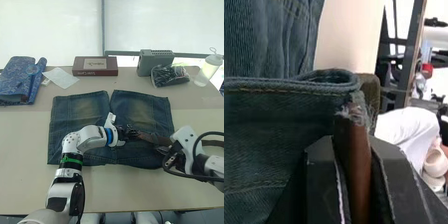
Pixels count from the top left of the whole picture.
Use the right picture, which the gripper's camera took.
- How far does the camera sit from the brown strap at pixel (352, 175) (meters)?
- 0.074 meters or so.
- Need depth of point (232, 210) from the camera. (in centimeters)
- Its depth is about 11.2 centimeters.
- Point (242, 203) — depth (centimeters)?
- Approximately 11.3 centimeters.
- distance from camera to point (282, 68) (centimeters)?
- Close to 20.9 centimeters.
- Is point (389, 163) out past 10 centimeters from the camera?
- No
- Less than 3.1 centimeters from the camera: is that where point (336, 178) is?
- No
